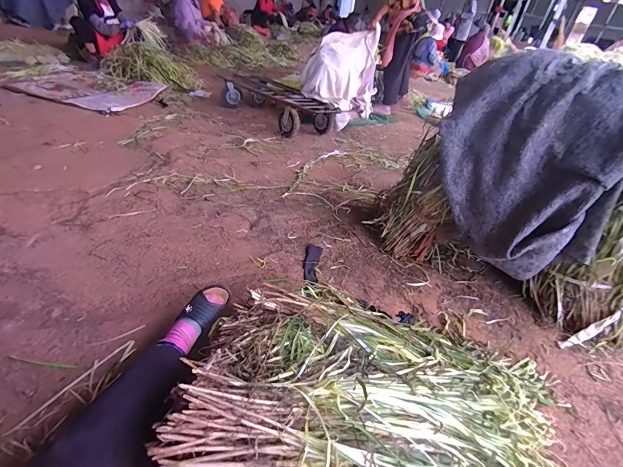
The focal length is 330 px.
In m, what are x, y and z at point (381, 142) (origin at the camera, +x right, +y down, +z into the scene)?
(0.479, -0.624, 2.243)

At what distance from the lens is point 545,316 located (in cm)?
108.0

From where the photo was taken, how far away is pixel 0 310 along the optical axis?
891 millimetres

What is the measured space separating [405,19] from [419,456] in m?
2.573

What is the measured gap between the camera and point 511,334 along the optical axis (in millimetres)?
1016

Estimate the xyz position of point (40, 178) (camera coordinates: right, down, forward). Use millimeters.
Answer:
(-1171, -236, 1411)

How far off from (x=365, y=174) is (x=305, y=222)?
60.8 cm

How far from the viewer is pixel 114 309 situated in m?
0.948

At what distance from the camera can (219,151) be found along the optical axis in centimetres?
182.3

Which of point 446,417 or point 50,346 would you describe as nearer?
point 446,417

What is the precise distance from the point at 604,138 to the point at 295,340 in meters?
0.915

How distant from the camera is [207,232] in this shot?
1251mm

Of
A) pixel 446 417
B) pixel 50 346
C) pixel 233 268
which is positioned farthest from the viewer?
pixel 233 268

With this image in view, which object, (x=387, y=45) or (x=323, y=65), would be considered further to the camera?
(x=387, y=45)

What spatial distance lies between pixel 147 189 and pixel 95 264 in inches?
19.59

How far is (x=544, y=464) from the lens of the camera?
0.721 metres

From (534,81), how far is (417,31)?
171.1cm

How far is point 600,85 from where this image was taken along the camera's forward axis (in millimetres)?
832

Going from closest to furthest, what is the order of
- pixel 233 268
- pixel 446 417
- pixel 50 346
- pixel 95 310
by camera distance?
1. pixel 446 417
2. pixel 50 346
3. pixel 95 310
4. pixel 233 268

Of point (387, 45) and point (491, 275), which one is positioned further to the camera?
point (387, 45)

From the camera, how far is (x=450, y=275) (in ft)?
3.927

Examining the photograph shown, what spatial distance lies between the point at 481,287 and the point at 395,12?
6.713ft

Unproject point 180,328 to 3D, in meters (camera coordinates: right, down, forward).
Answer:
(-0.318, 0.231, 0.792)
